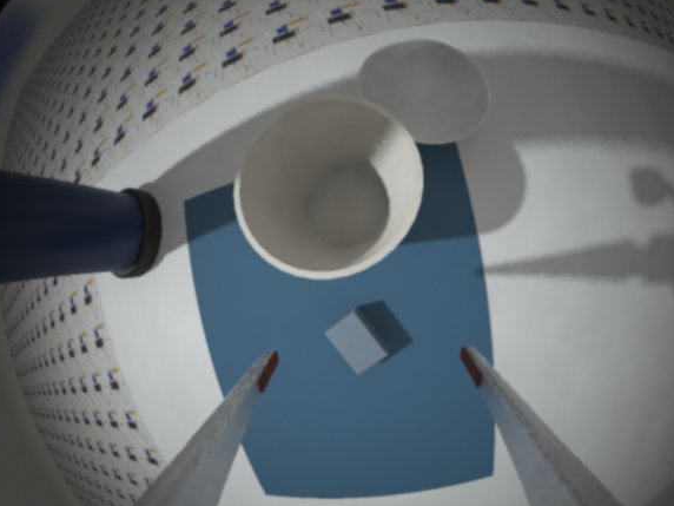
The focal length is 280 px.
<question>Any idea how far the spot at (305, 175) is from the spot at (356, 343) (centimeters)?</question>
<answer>11.8</answer>
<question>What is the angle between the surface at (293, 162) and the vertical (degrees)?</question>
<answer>10</answer>
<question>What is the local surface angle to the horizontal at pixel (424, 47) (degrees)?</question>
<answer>63</answer>
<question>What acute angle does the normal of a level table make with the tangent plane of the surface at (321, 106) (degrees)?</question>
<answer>11</answer>
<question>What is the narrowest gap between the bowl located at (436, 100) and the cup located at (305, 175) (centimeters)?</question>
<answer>2.0</answer>
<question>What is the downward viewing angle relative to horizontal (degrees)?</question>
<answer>80</answer>
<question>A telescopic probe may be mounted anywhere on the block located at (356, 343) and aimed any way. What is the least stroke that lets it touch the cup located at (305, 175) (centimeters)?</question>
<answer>3.6</answer>
